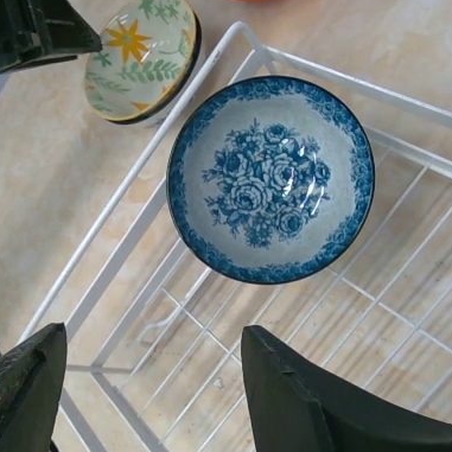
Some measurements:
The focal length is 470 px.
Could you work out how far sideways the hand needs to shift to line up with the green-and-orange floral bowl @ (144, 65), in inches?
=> 0.6 to the left
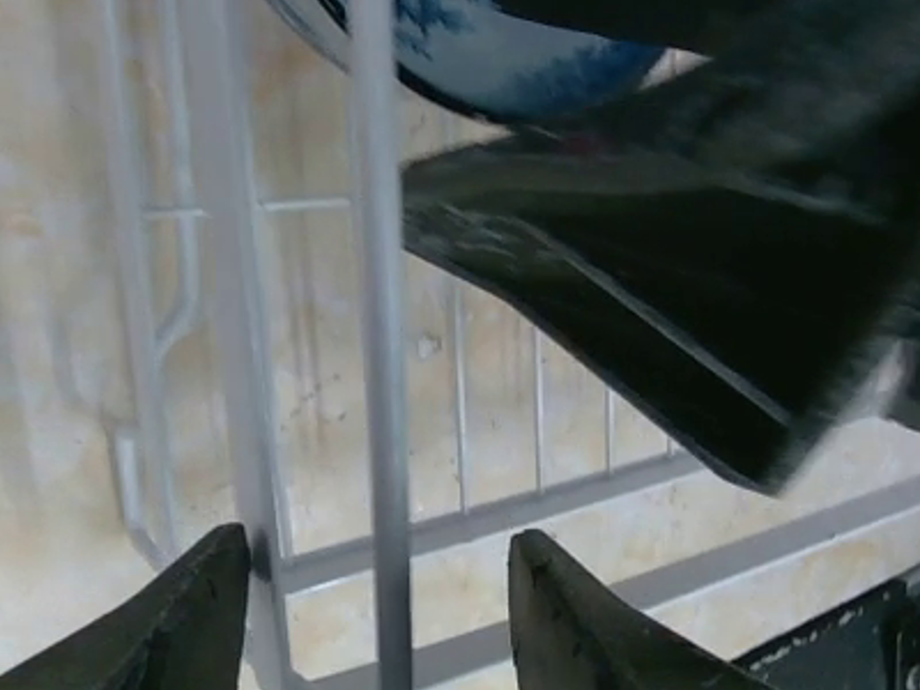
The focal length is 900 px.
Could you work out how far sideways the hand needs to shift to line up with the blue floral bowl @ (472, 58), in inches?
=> 0.7 to the right
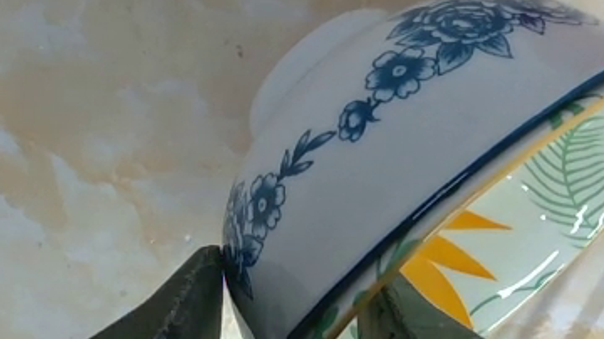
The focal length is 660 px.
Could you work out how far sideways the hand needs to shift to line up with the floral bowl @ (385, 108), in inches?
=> 0.6 to the right
